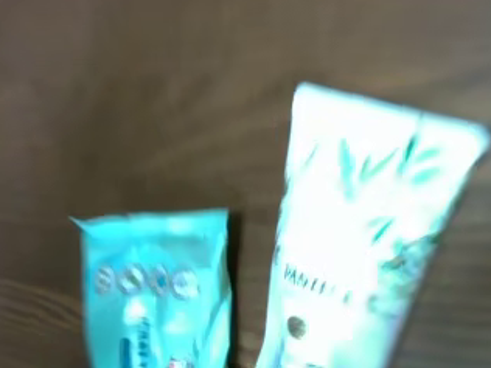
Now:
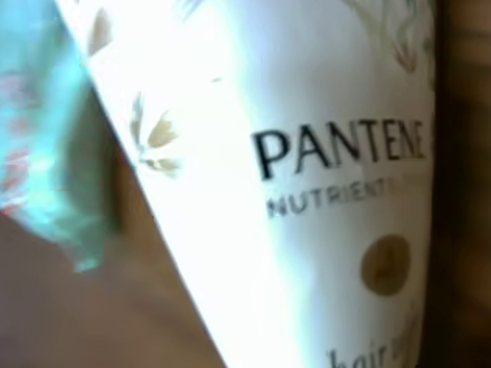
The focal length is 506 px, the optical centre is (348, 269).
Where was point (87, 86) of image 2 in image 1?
[225, 354]
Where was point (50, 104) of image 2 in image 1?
out of view
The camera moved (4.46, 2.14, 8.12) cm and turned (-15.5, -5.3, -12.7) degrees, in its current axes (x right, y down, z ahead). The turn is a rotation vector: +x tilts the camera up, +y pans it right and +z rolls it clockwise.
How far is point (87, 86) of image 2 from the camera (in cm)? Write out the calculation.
Same point in image 1: (225, 354)
Lens distortion: small
With the camera's turn undone = (225, 354) rotated by (15.5, 5.3, 12.7) degrees = (273, 193)
Disparity in x = 273 - 87 = 186 px
Pixels from centre = 273 - 348 = -75 px
Depth = (focal length * move right - pixels from centre * move ahead) / disparity = (506 * 4.46 - (-75) * 8.12) / 186 = (2256.76 - (-609)) / 186 = 2865.76 / 186 = 15.4 cm
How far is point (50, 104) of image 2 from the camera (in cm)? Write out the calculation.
Same point in image 1: out of view, so can't triangulate
Estimated depth: about 15.0 cm
